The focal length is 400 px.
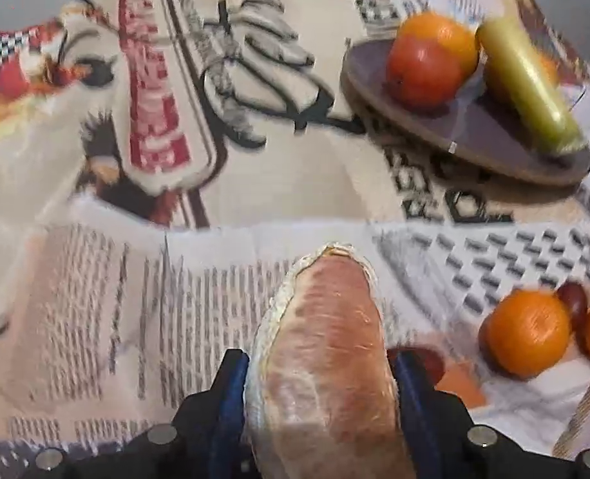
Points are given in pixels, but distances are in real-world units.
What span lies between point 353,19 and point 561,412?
0.375 metres

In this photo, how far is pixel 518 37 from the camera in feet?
0.738

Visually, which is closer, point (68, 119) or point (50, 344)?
point (50, 344)

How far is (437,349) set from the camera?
6.04 inches

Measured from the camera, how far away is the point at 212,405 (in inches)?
3.48

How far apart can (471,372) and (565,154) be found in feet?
0.602

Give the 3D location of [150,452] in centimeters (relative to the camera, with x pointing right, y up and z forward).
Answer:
(-3.0, -4.3, 6.9)

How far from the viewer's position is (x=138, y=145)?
0.209 m

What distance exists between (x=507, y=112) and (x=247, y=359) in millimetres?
275

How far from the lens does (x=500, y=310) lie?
147 mm

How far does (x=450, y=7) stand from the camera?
14.62 inches

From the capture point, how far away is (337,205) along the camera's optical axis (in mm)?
196

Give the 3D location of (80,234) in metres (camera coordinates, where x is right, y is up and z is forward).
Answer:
(-0.092, 0.003, 0.153)

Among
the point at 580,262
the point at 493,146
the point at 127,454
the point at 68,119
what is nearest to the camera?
the point at 127,454

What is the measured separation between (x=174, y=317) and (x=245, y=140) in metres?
0.110

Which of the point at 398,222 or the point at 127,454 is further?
the point at 398,222

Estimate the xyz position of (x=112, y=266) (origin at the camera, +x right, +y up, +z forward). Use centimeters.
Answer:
(-7.4, -1.0, 14.8)

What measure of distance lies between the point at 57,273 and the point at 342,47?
11.00 inches

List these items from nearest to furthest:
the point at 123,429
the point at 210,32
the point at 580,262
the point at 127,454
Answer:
the point at 127,454, the point at 123,429, the point at 580,262, the point at 210,32

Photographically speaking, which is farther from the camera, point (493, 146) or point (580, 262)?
point (493, 146)

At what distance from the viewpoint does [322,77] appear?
267mm

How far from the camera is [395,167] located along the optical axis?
8.53 inches

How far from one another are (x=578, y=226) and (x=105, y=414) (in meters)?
0.267
